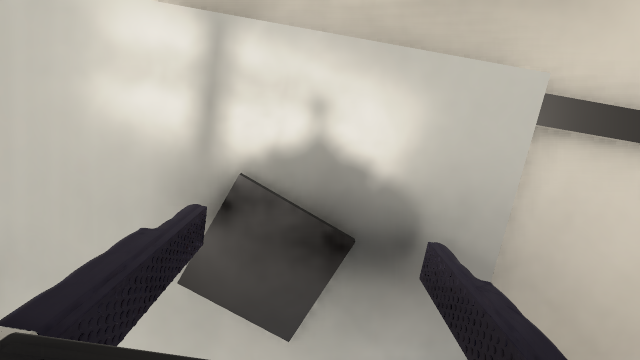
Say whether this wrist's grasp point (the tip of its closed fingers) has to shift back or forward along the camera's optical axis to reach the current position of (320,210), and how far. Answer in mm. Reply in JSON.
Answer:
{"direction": "forward", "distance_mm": 31}

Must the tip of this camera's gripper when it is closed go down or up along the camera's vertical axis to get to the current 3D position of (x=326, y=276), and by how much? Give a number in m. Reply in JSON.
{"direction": "down", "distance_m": 0.029}

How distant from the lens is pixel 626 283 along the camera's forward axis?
29.2 cm

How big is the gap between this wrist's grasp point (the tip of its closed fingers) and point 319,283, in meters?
0.049

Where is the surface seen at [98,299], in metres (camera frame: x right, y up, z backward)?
(-0.064, -0.035, -0.102)

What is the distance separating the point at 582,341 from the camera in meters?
0.302

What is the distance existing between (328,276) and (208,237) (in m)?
0.084

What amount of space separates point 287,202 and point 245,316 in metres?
0.088

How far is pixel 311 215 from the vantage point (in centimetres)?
23.2

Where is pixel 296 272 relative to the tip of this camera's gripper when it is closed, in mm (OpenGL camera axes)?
(-13, -26, -33)

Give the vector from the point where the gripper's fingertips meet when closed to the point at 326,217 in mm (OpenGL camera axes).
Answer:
(7, 12, -32)

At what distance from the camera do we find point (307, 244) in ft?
0.768

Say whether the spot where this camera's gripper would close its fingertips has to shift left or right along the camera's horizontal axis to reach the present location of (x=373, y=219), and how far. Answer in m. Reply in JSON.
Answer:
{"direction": "right", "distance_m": 0.039}

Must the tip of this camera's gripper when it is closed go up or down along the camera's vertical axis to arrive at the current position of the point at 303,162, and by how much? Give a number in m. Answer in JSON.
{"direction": "up", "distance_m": 0.048}

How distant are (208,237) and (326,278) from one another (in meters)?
0.084

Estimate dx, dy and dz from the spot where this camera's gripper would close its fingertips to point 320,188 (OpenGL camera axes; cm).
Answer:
(0.3, 3.1, -2.8)

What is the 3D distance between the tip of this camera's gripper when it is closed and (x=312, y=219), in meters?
0.028

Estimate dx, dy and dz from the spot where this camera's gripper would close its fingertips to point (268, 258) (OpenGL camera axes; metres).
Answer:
(-0.032, -0.016, -0.031)

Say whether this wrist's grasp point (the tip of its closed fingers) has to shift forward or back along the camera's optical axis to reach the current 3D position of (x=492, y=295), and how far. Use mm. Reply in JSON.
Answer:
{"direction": "back", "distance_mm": 59}

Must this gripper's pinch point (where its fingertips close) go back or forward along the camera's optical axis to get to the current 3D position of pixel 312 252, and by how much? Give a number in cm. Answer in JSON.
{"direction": "forward", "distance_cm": 3.0}
